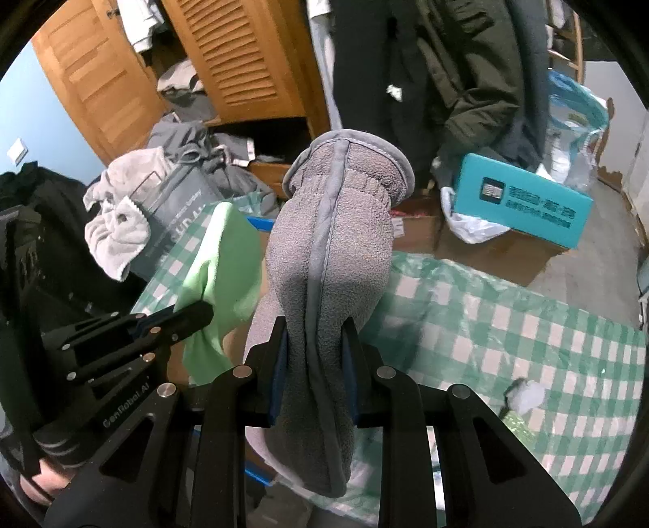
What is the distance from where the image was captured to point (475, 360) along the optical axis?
0.277 meters

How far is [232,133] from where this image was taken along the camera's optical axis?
3.073ft

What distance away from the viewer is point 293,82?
54.7 centimetres

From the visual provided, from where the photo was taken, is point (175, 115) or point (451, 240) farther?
point (175, 115)

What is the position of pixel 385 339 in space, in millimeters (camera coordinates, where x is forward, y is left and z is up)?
(328, -100, -106)

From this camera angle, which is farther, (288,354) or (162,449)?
(288,354)

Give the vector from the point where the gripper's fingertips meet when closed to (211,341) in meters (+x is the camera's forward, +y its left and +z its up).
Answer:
(0.040, 0.078, -0.022)

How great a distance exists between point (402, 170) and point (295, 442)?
15.2cm

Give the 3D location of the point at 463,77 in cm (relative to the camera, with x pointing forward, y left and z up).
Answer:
(35.6, -32.2, 39.9)

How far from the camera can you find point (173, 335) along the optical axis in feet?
0.427

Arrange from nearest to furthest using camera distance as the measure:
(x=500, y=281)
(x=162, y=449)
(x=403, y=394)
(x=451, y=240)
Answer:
(x=162, y=449), (x=403, y=394), (x=500, y=281), (x=451, y=240)

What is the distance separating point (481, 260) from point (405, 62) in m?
0.518

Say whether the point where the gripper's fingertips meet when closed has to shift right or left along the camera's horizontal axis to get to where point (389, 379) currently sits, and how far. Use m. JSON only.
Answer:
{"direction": "right", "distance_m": 0.023}

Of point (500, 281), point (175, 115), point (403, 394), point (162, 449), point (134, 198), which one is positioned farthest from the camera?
point (175, 115)

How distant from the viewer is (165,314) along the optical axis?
0.463ft

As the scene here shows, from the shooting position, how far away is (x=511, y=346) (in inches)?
10.55

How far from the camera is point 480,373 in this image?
26.6 cm

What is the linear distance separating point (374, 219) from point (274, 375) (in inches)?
3.18

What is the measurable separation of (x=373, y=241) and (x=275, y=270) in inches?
1.97

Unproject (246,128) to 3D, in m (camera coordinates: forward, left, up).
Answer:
(0.943, 0.292, 0.577)

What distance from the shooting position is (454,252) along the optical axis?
621 mm

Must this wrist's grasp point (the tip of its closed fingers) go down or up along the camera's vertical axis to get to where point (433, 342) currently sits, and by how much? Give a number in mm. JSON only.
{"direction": "down", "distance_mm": 72}

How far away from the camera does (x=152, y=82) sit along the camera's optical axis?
738 millimetres

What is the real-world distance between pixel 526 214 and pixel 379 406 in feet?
1.784

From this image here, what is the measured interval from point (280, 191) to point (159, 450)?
102.2 centimetres

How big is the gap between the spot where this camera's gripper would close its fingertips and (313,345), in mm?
26

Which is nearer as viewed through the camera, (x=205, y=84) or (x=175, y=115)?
(x=205, y=84)
